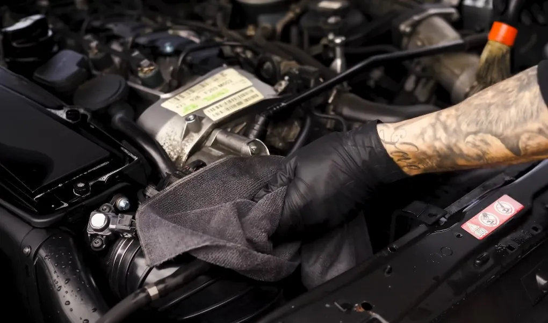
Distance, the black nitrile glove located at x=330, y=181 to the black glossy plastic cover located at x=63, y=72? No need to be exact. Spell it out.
forty-nine centimetres
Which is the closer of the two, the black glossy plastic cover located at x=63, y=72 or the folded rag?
the folded rag
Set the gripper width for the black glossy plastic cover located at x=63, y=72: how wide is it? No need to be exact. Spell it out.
nine centimetres
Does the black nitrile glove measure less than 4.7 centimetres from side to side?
no
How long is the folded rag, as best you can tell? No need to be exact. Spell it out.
twenty-eight centimetres
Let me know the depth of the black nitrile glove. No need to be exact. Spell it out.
eighty-one centimetres
